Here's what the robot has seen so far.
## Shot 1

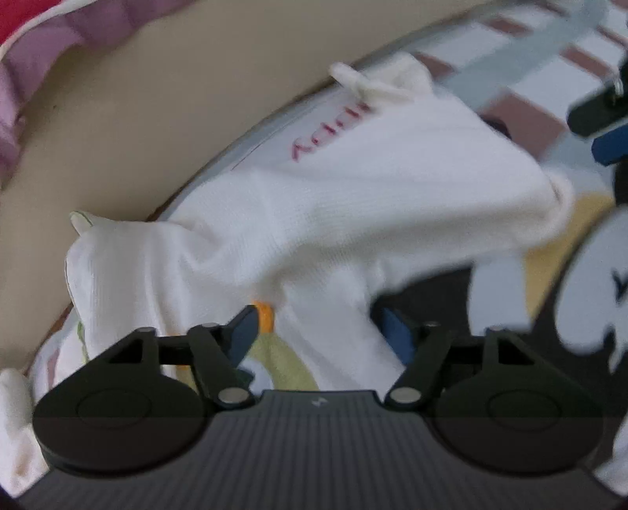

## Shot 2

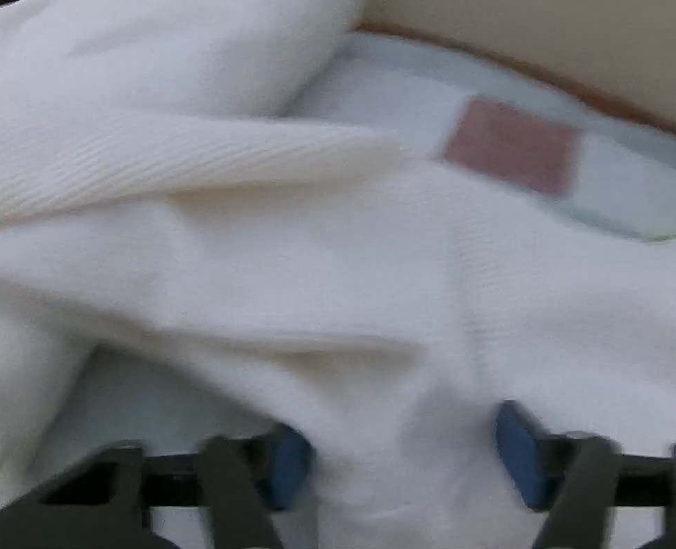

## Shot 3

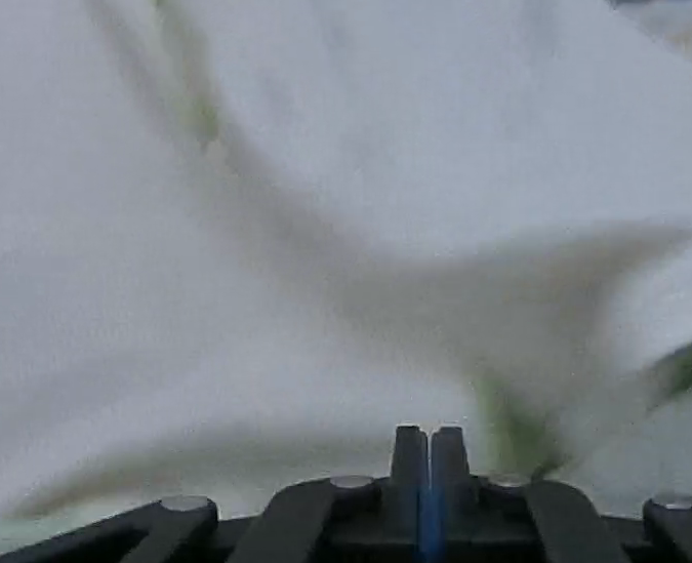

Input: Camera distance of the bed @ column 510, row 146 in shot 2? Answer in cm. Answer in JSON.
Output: {"estimate_cm": 30.2}
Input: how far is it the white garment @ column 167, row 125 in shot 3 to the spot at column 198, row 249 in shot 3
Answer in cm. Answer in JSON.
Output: {"estimate_cm": 6.3}
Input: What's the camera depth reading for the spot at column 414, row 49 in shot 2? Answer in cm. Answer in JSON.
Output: {"estimate_cm": 32.7}
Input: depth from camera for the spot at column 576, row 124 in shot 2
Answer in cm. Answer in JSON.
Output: {"estimate_cm": 31.3}
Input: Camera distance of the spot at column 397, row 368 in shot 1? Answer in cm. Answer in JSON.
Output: {"estimate_cm": 14.9}
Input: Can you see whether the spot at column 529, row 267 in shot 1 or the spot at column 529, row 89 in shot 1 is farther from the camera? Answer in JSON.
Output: {"estimate": "spot at column 529, row 89 in shot 1"}
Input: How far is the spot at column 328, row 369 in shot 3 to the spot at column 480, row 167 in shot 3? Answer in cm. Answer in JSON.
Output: {"estimate_cm": 10.6}
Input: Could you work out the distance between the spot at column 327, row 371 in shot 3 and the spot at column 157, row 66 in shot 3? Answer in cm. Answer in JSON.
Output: {"estimate_cm": 15.7}
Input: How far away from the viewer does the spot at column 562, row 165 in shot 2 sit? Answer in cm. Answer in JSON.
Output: {"estimate_cm": 29.6}
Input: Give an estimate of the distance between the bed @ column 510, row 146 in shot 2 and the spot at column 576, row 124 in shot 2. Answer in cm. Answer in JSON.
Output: {"estimate_cm": 5.7}
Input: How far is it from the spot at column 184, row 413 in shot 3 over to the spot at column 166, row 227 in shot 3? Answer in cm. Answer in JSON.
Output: {"estimate_cm": 7.2}
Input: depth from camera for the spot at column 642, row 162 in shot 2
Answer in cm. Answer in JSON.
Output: {"estimate_cm": 29.6}
